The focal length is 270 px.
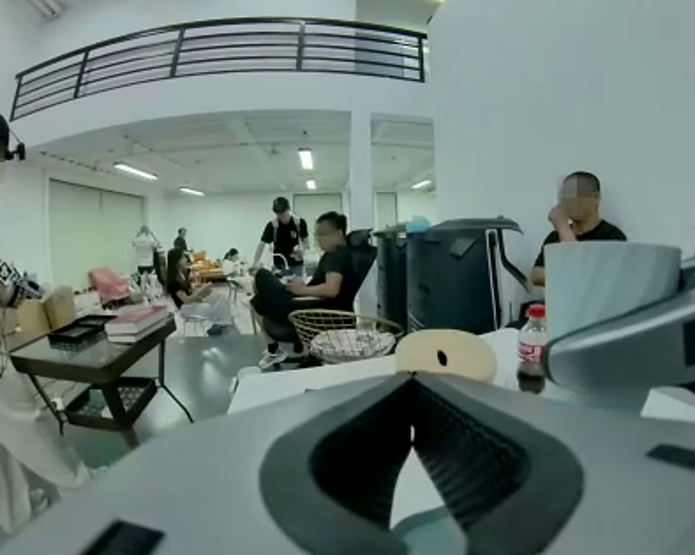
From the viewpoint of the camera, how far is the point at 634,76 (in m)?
0.535

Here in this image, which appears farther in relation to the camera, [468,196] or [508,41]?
[468,196]

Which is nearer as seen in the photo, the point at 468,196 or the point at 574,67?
the point at 574,67

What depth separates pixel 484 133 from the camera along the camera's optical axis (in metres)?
1.737

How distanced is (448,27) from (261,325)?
3.352 meters

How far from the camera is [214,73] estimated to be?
242.7 centimetres

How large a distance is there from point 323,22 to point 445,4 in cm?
148.2

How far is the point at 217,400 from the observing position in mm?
1752

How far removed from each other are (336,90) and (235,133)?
5.294ft

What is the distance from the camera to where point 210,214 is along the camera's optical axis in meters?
5.746

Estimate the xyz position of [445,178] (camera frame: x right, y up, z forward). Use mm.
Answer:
(992, 1022, 2486)

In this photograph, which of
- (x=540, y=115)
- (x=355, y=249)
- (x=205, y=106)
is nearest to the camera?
(x=540, y=115)

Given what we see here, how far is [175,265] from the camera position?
2923 millimetres

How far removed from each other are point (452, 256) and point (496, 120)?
4.110 feet

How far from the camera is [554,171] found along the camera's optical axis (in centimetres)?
114.6

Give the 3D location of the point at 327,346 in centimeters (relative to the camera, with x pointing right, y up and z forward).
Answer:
(-10.3, -33.7, 132.2)

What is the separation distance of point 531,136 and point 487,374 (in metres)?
1.670

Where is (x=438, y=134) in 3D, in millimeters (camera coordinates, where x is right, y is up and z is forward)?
(950, 1565, 2517)

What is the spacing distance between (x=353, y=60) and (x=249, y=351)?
3384mm

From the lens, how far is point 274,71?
2461mm

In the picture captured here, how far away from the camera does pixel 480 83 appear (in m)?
1.649

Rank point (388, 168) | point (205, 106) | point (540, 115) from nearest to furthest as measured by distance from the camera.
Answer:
point (540, 115), point (205, 106), point (388, 168)

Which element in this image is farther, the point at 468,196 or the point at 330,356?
the point at 468,196
